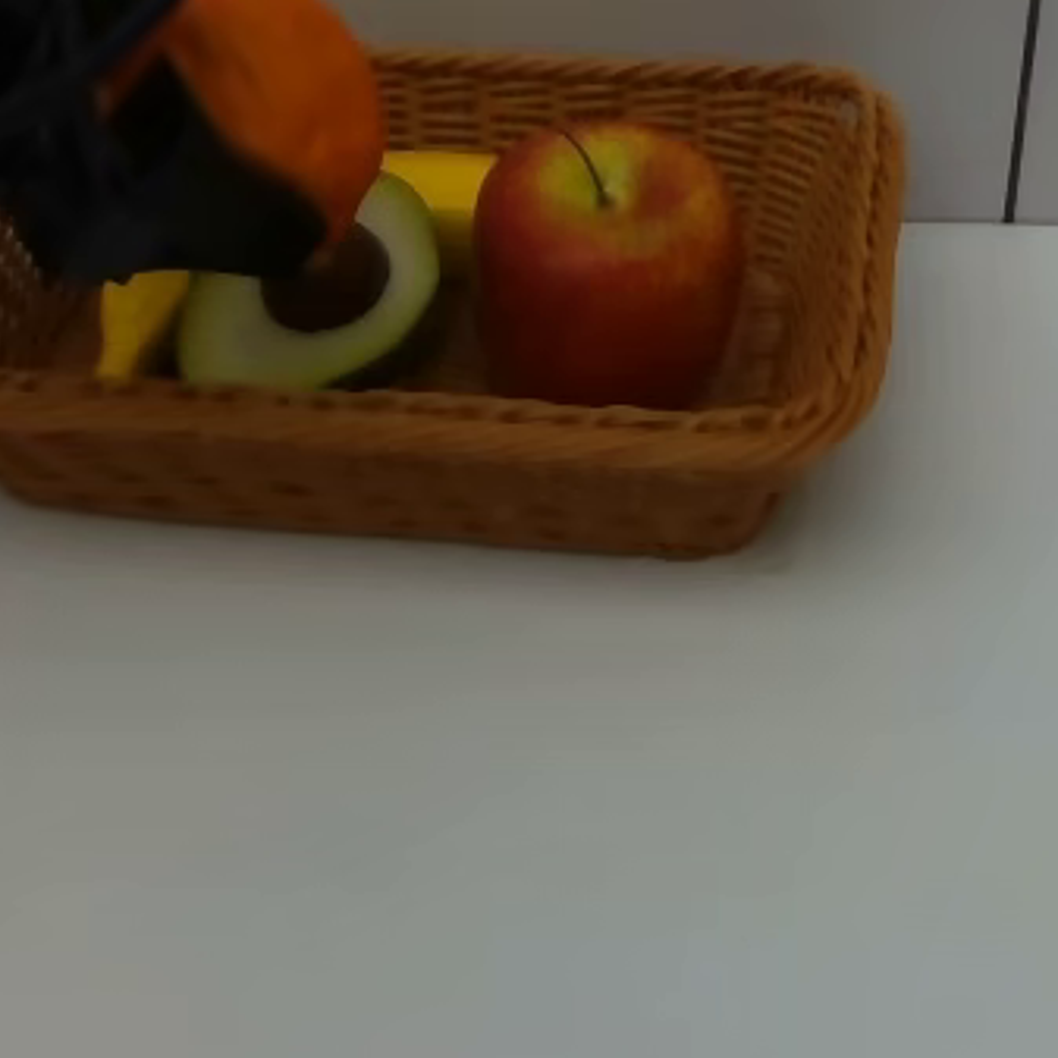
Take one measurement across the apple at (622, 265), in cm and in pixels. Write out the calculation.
Real size ≈ 7.8 cm
Endpoints: (475, 265), (742, 265)
Size in pixels = 742 - 475 = 267 px
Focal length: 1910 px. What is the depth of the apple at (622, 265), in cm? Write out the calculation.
Depth = focal length * real size / size in pixels = 1910 * 7.8 / 267 = 55.8 cm
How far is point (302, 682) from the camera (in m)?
0.536
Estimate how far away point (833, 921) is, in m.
0.485
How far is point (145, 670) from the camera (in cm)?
53.7
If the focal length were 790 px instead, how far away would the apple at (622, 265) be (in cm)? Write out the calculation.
Depth = focal length * real size / size in pixels = 790 * 7.8 / 267 = 23.1 cm
